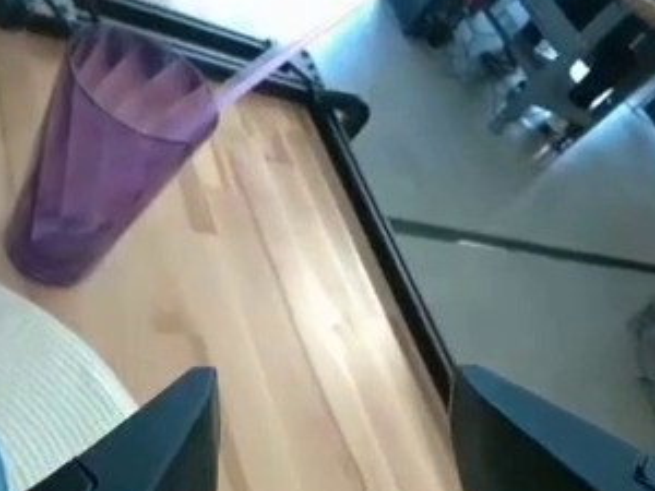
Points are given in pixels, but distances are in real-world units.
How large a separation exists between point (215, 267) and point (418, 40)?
11.141 ft

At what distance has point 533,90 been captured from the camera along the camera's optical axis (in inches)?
139.11

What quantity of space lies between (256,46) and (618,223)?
347.5 cm

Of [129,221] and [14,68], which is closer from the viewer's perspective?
[129,221]

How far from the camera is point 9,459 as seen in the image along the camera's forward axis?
370 millimetres

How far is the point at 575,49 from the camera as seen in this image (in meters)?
3.34

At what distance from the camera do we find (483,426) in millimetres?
101

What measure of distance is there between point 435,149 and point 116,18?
98.45 inches

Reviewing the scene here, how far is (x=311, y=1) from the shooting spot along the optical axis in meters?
3.13

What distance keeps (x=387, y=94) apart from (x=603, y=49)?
1.13 metres

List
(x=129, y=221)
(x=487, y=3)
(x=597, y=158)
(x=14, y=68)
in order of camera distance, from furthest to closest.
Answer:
(x=597, y=158) → (x=487, y=3) → (x=14, y=68) → (x=129, y=221)

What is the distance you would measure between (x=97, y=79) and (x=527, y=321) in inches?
95.32

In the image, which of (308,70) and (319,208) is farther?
(308,70)

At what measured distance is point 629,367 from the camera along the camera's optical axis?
9.538 ft

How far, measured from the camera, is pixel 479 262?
2.70 metres

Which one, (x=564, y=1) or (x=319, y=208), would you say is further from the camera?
(x=564, y=1)

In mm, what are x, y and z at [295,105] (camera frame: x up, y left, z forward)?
(154, 37, 798)

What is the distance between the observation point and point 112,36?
403 millimetres

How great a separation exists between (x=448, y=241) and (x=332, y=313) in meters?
2.10

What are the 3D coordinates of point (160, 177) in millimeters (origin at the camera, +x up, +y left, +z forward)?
(38, 94, 396)

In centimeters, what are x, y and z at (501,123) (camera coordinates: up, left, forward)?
(60.2, -85.3, 362.4)

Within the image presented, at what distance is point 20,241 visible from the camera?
0.44 meters

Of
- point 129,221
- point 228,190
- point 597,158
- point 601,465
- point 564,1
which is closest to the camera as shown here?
point 601,465
